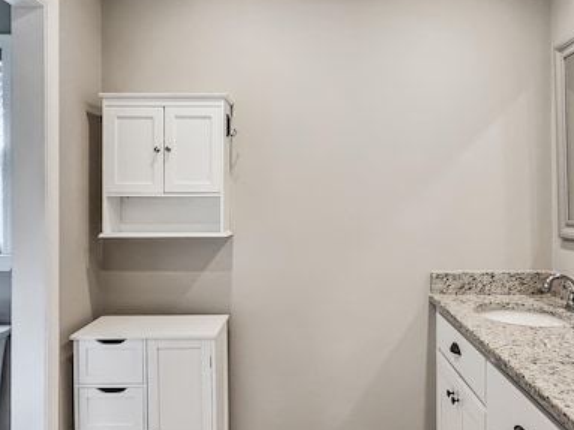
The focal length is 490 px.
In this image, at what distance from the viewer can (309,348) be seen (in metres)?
2.44

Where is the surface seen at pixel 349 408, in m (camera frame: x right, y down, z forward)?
(0.31, 0.95, 2.43)

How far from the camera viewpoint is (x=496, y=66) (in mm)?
2327

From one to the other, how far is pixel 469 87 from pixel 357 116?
0.57m

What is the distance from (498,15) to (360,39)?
686 millimetres

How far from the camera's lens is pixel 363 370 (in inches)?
95.2

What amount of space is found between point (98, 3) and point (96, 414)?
1866mm

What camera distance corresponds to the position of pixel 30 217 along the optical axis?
1.92 metres

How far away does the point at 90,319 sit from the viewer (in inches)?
92.8

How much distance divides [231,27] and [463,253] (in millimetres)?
1588

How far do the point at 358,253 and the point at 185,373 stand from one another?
957 millimetres

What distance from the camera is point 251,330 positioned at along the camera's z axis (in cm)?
245

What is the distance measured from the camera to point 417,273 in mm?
2389

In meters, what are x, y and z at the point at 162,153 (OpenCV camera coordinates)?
(-0.55, -0.27, 2.22)

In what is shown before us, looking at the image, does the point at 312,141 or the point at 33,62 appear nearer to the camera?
the point at 33,62

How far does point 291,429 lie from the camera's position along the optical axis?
2451 mm

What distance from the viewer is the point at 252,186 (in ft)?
7.95

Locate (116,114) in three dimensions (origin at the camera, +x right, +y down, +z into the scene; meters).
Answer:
(-0.75, -0.45, 2.23)

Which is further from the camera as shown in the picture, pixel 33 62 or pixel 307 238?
pixel 307 238

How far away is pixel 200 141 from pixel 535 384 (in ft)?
5.29
